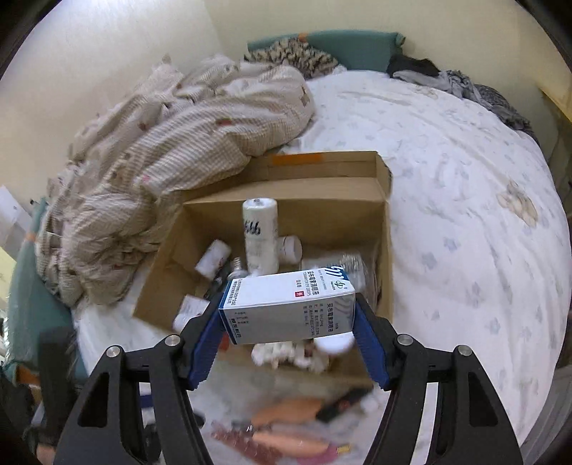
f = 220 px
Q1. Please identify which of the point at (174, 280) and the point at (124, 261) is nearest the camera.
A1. point at (174, 280)

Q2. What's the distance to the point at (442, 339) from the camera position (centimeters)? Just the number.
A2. 20.3

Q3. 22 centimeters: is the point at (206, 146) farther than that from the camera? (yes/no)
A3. Yes

